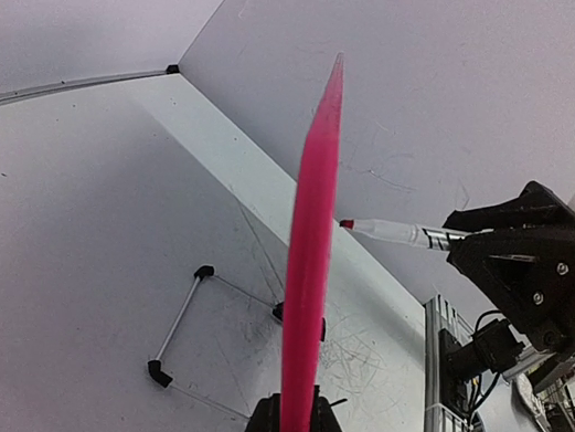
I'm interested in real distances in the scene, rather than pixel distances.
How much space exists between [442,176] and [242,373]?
0.509 meters

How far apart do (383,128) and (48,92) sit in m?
0.555

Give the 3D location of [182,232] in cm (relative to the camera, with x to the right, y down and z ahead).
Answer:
(-12.1, 1.9, 42.4)

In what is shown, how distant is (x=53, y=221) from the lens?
30.9 centimetres

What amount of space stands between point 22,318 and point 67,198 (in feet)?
0.468

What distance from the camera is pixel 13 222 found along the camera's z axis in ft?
0.905

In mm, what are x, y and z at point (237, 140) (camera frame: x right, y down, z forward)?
(-90, -136, 668)

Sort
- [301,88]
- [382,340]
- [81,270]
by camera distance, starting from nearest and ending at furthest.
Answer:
[81,270] → [382,340] → [301,88]

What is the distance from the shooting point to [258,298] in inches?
17.20

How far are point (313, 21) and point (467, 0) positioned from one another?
0.283m

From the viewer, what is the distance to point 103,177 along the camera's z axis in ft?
1.280

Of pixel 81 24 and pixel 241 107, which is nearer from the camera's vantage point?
pixel 81 24

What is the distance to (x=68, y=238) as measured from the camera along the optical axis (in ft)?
1.020

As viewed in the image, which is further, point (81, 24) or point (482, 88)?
point (482, 88)

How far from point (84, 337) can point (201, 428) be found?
0.123 m

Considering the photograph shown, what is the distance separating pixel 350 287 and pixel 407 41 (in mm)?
438

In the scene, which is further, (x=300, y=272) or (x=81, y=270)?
(x=81, y=270)

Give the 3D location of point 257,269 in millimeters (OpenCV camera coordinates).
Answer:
(-38, 67, 473)

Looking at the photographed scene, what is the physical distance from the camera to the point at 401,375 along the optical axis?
1.719 feet

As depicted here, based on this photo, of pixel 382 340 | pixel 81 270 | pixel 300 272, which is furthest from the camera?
pixel 382 340

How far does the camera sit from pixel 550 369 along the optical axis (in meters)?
1.003

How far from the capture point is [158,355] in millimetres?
302

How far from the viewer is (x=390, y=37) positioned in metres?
0.599
